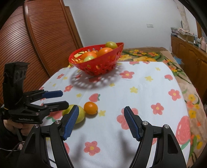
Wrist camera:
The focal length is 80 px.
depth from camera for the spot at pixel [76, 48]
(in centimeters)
121.1
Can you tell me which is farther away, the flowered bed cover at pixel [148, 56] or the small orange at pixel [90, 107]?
flowered bed cover
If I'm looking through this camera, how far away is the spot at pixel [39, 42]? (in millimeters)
602
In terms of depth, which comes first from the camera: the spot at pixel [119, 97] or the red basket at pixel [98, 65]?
spot at pixel [119, 97]
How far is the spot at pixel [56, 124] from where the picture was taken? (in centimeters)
6.8
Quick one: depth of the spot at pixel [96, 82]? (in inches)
11.4
